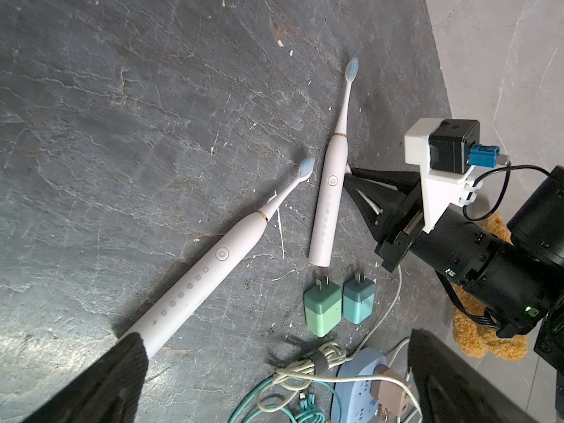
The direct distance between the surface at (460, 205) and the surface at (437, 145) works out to 7 cm.
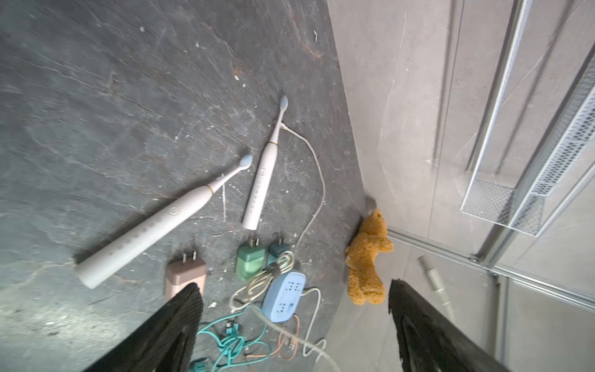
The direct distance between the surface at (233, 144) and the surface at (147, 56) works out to 13 cm.
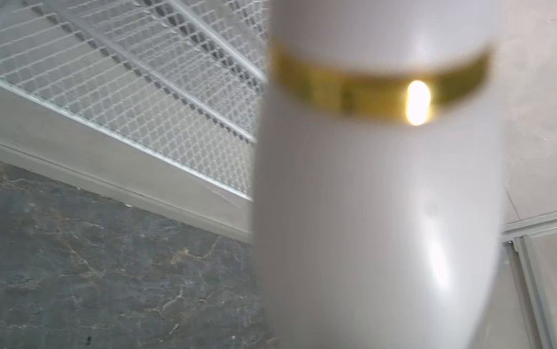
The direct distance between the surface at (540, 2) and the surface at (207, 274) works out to 59 cm.
